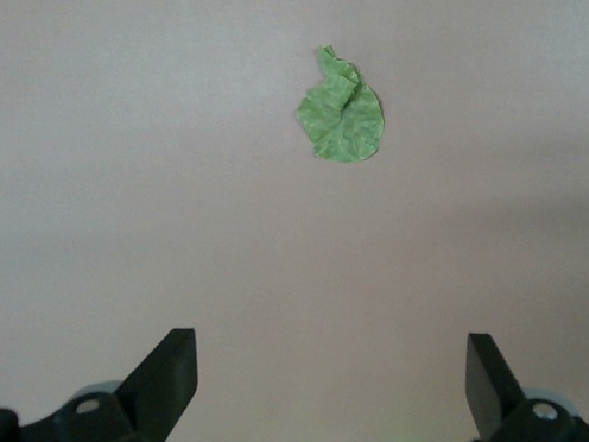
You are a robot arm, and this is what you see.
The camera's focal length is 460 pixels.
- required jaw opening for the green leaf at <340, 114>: 10.6 cm
